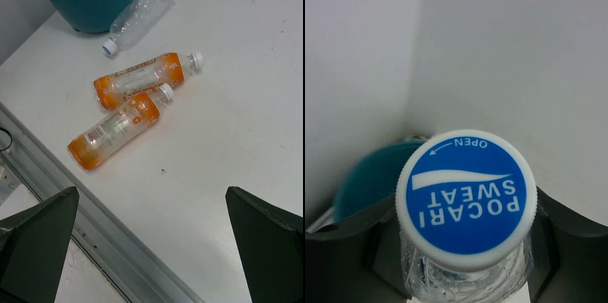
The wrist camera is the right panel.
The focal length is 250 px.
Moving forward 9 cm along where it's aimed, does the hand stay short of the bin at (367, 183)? Yes
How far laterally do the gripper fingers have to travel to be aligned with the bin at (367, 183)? Roughly 19.1 cm to the left for the bin at (367, 183).
